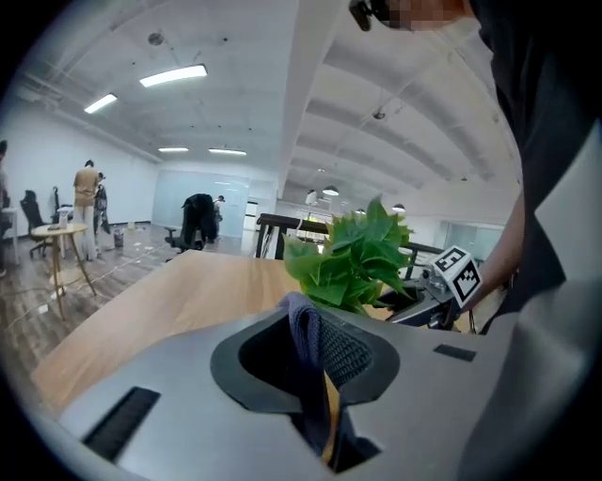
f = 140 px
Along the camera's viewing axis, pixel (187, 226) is 5.3 feet out.
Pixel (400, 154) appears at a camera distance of 11.1 feet.
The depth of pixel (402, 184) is 16.3 feet.
